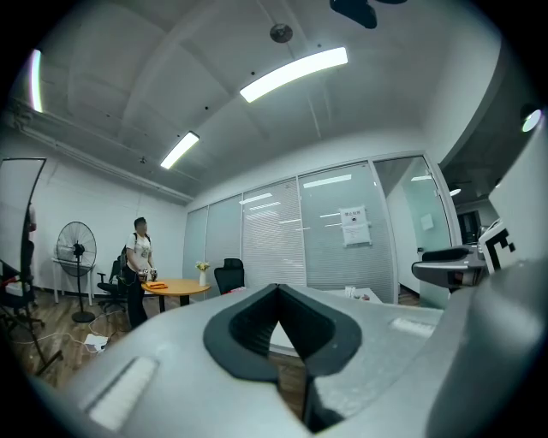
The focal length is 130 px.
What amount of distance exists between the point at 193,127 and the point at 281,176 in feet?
6.968

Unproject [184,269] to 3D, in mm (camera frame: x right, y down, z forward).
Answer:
(-2367, 1241, 2818)

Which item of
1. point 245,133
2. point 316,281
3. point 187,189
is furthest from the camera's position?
point 187,189

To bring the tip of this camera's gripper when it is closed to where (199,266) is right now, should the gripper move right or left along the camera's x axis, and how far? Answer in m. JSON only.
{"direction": "left", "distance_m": 1.076}

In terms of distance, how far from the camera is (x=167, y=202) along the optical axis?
113.67 inches

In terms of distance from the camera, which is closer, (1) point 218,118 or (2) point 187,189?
(1) point 218,118

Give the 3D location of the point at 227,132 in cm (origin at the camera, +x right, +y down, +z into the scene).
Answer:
(-98.6, -180.1, 221.5)

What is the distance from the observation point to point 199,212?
2954 millimetres

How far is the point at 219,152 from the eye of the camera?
271.0 cm

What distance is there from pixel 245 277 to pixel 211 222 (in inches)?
55.61

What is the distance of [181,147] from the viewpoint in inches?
64.41

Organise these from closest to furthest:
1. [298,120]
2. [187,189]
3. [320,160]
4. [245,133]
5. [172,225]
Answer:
[320,160] → [298,120] → [245,133] → [172,225] → [187,189]

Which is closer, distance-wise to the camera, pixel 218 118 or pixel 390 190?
pixel 390 190

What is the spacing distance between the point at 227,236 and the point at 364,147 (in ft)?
8.884

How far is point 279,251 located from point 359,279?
1.083 m

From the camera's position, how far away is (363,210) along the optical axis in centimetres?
141.5

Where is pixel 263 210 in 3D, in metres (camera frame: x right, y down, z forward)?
(-0.210, -0.181, 2.082)

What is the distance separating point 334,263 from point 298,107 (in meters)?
2.514

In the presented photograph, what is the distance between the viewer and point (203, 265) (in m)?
1.614

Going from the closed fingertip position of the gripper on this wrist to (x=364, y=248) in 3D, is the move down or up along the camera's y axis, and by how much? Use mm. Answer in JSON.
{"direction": "down", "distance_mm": 271}

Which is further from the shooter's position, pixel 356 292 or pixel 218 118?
pixel 218 118

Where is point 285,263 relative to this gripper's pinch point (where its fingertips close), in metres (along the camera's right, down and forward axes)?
(0.120, 0.536, 1.612)

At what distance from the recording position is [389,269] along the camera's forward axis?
1.152 meters

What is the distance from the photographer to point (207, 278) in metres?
2.352

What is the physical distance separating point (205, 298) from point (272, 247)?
193.3 cm

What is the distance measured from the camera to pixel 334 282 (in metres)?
1.406

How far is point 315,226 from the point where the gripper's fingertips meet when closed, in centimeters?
163.2
